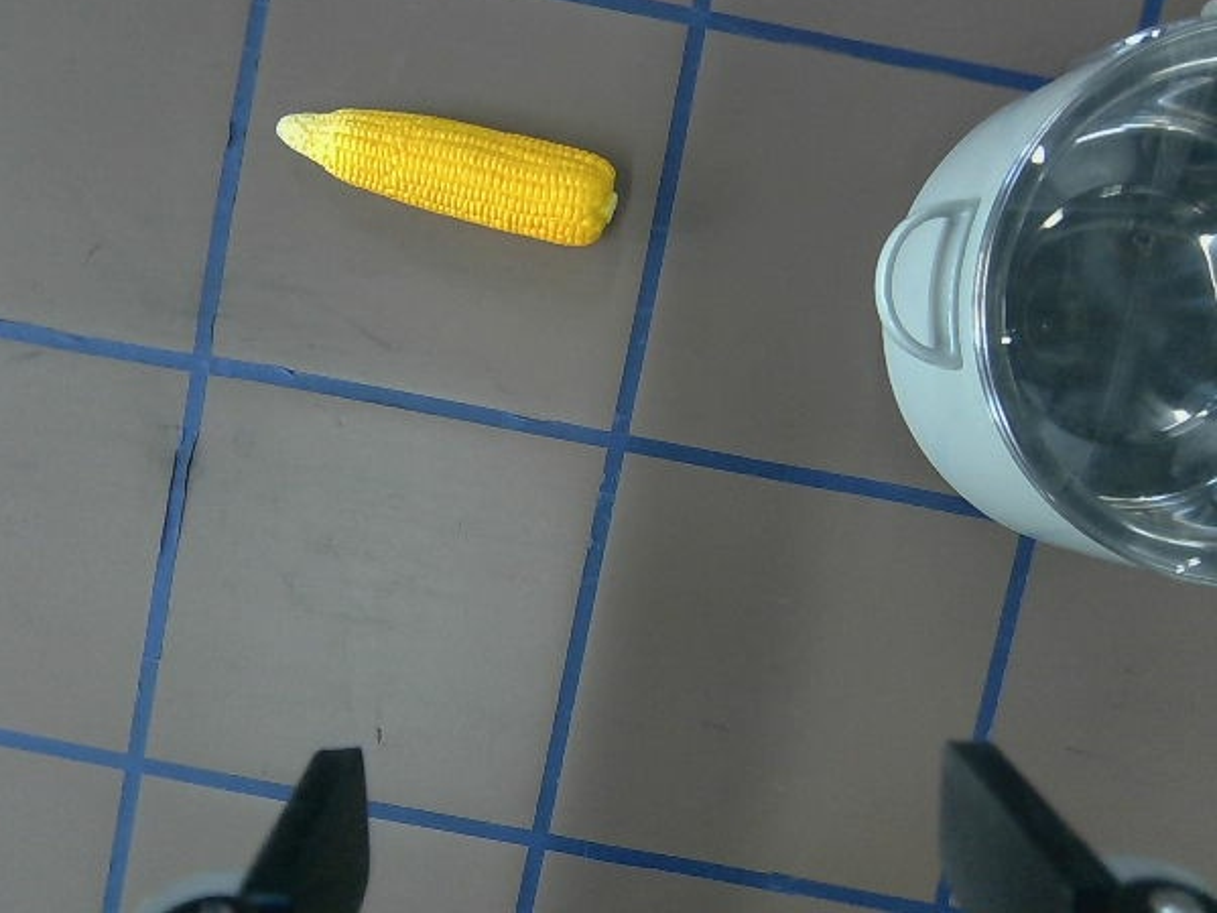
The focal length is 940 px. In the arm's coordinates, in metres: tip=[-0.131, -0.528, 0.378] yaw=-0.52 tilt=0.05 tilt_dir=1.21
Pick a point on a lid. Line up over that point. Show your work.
Lid: pixel (1098, 277)
Spot straight below the gripper: (600, 493)
Gap right in the image: about 0.258 m
Gap up in the image: about 0.117 m
Image right, in the arm's axes = (cos(yaw), sin(yaw)) = (cos(-0.52), sin(-0.52)) = (0.868, -0.497)
Image up, in the arm's axes = (-sin(yaw), cos(yaw)) = (0.497, 0.868)
Move = gap right * image right + gap up * image up = 0.258 * (0.868, -0.497) + 0.117 * (0.497, 0.868) = (0.282, -0.027) m
Goal = tip + move = (-0.131, -0.528) + (0.282, -0.027) = (0.151, -0.555) m
Distance to move = sqrt(0.282^2 + (-0.027)^2) = 0.283 m
Already lined up (within 0.02 m)? 0.283 >= 0.02, so no
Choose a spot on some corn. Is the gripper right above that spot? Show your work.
Corn: pixel (510, 181)
Spot straight below the gripper: (600, 493)
Gap right in the image: about -0.046 m
Gap up in the image: about 0.166 m
Image right, in the arm's axes = (cos(yaw), sin(yaw)) = (cos(-0.52), sin(-0.52)) = (0.868, -0.497)
Image up, in the arm's axes = (-sin(yaw), cos(yaw)) = (0.497, 0.868)
Move = gap right * image right + gap up * image up = -0.046 * (0.868, -0.497) + 0.166 * (0.497, 0.868) = (0.043, 0.167) m
Goal = tip + move = (-0.131, -0.528) + (0.043, 0.167) = (-0.088, -0.361) m
Distance to move = sqrt(0.043^2 + 0.167^2) = 0.172 m
Lined up (within 0.02 m)? 0.172 >= 0.02, so no
